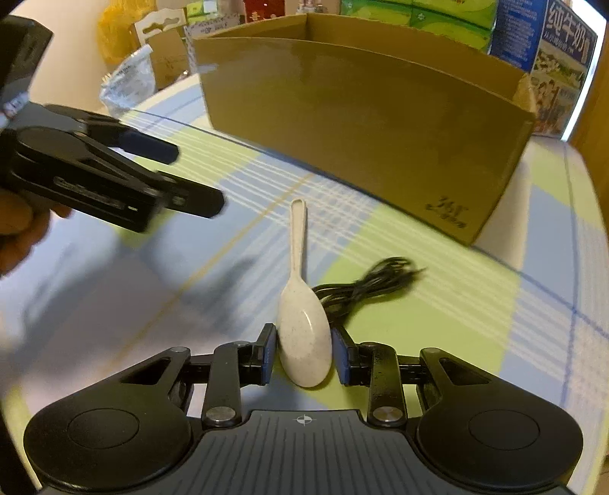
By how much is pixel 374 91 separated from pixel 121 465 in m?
0.22

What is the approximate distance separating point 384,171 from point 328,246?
7.8cm

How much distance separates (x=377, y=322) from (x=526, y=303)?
13.5cm

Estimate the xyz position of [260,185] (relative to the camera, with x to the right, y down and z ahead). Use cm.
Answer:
(-4.0, -7.4, 26.0)

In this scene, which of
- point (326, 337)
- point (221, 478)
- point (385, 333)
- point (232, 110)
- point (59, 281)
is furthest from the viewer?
point (232, 110)

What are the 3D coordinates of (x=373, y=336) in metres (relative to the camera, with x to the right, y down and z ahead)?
(0.045, 0.046, 0.175)

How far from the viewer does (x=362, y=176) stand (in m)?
0.24

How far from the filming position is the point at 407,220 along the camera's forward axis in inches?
9.09

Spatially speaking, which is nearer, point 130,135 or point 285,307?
point 285,307

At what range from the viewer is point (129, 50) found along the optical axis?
919 millimetres

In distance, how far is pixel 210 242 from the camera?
220 millimetres

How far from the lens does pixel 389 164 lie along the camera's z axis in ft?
0.69

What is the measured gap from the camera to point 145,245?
8.59 inches

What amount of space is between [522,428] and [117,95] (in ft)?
4.34

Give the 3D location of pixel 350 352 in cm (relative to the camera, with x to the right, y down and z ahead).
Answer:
(1.7, 3.1, 9.7)

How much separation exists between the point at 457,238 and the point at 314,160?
0.486 feet

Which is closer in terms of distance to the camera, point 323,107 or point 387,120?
point 387,120

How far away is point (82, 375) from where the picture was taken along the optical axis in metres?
0.15

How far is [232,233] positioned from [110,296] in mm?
114

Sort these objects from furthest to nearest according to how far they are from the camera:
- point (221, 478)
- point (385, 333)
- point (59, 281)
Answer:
1. point (59, 281)
2. point (385, 333)
3. point (221, 478)

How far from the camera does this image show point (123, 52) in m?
0.92

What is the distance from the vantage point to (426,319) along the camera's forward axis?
0.18 metres

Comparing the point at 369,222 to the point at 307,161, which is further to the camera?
the point at 307,161
